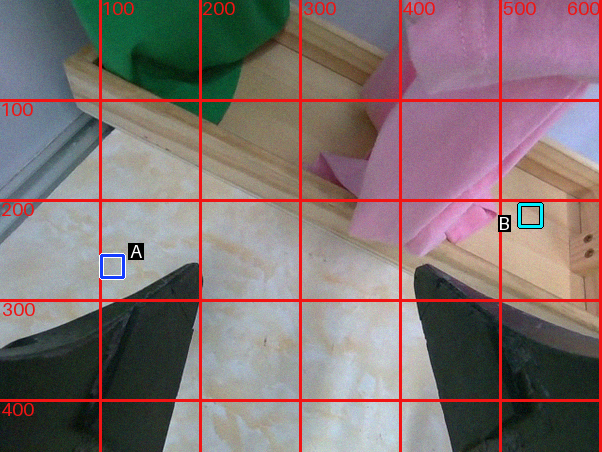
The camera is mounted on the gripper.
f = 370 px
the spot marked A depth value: 28.6 centimetres
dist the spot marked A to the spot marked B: 44.8 centimetres
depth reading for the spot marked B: 43.6 centimetres
